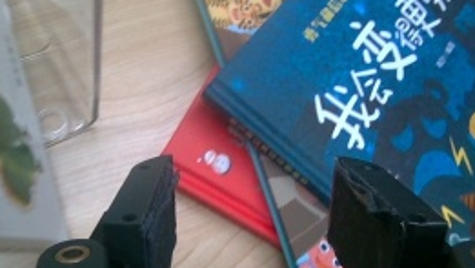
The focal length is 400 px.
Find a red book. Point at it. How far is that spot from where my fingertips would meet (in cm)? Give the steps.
Where the fingertips would meet: at (249, 189), depth: about 11.2 cm
Red book: at (230, 177), depth: about 19.3 cm
Forward = object depth - fingertip depth = 19.3 - 11.2 = 8.1 cm
Right of the fingertips: about -0.2 cm
Down from the fingertips: about -0.4 cm
Total distance = sqrt(forward^2 + right^2 + down^2) = sqrt(8.1^2 + (-0.2)^2 + (-0.4)^2) = 8.1 cm
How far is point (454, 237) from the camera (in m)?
0.198
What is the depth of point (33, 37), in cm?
19.5
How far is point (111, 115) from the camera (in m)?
0.196
